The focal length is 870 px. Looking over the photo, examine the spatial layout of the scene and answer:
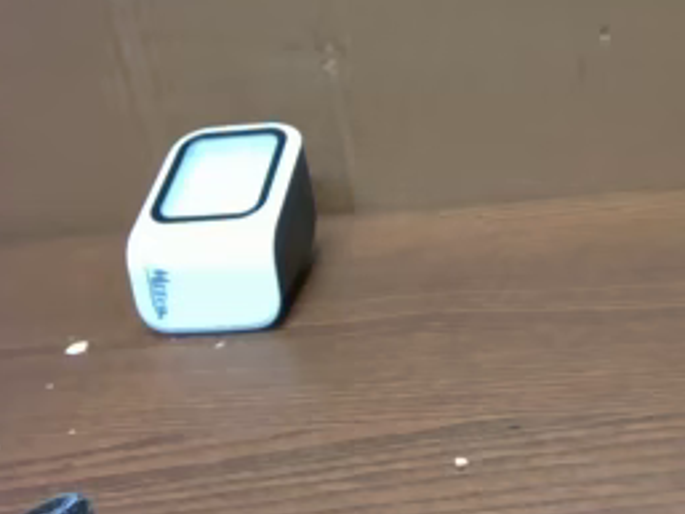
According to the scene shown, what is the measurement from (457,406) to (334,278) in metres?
0.17

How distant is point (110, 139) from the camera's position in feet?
2.28

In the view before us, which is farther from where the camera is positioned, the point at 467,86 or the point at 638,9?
the point at 467,86

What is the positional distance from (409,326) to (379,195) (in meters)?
0.18

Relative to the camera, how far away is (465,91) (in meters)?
0.61

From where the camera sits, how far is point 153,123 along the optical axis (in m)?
0.68

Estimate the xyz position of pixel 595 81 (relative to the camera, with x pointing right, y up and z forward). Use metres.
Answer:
(0.175, 0.122, 0.577)

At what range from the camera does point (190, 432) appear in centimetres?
45.4

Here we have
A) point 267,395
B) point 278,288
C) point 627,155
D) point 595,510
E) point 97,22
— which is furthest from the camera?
point 97,22

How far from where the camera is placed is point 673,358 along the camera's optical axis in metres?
0.42

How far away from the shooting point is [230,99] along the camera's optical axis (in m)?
0.66

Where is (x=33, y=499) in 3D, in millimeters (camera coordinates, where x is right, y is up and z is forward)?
(-138, -111, 434)

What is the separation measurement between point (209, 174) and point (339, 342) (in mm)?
140

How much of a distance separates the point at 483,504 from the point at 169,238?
255mm

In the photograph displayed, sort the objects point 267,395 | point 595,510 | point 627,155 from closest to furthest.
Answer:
point 595,510, point 267,395, point 627,155

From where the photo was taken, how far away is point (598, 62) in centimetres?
57.1

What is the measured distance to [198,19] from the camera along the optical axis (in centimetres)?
63.3

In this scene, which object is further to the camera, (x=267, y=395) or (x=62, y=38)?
(x=62, y=38)

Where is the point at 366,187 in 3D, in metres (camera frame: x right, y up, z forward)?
(0.020, 0.052, 0.660)

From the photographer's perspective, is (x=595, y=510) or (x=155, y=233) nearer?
(x=595, y=510)

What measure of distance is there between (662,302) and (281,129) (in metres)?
0.27

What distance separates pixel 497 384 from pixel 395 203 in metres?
0.25

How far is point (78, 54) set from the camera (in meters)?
0.67
